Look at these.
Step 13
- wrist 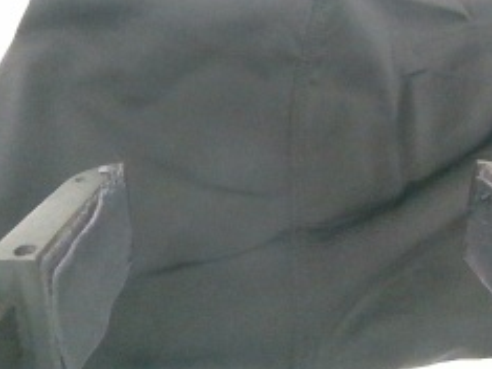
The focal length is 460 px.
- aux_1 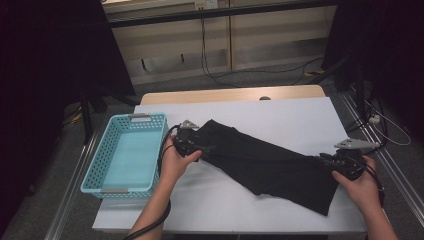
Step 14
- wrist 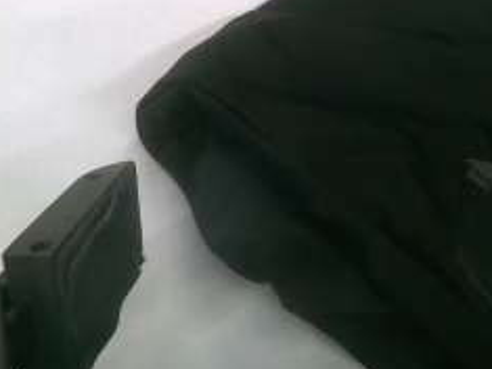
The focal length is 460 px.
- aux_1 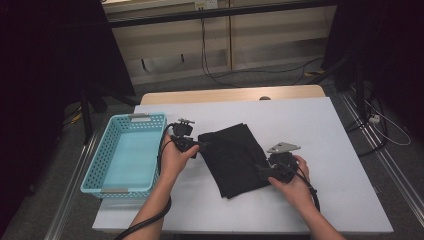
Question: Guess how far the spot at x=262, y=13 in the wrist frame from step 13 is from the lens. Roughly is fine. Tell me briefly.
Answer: It's about 20 cm away.

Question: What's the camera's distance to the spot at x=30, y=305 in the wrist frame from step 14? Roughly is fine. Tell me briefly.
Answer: The spot at x=30, y=305 in the wrist frame from step 14 sits about 6 cm away.

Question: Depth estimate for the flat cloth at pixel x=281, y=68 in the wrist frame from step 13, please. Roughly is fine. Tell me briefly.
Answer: Close to 20 cm.

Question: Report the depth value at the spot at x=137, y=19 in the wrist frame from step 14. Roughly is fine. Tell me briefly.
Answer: Roughly 16 cm.

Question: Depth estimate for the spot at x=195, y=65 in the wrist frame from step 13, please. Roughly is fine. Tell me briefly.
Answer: About 19 cm from the camera.

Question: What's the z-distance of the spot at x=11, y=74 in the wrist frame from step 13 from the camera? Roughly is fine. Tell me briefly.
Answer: Close to 17 cm.

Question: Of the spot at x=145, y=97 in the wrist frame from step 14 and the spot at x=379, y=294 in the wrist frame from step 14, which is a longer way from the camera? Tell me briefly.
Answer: The spot at x=145, y=97 in the wrist frame from step 14.

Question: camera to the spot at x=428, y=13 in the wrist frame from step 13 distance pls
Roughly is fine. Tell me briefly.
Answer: About 23 cm.

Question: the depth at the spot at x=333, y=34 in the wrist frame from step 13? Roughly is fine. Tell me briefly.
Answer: 21 cm.

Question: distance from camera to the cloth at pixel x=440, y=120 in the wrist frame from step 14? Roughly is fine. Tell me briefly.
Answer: It's 16 cm away.

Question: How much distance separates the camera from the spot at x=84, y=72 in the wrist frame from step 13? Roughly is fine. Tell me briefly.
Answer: The spot at x=84, y=72 in the wrist frame from step 13 sits about 18 cm away.

